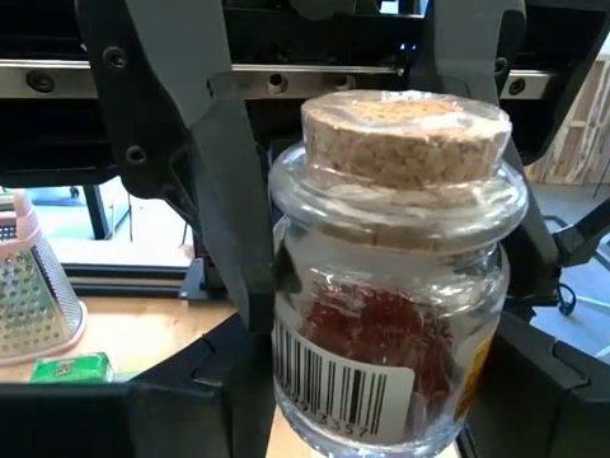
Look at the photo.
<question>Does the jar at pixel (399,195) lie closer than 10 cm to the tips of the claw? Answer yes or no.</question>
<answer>Yes.</answer>
